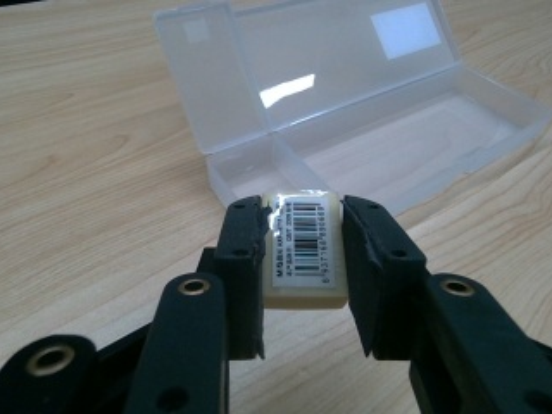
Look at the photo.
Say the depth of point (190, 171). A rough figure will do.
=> 21 centimetres
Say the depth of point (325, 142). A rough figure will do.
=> 24 centimetres
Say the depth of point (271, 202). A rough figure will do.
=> 12 centimetres
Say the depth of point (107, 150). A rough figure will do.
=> 22 centimetres
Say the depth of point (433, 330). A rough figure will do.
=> 7 centimetres
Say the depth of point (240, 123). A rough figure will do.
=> 20 centimetres
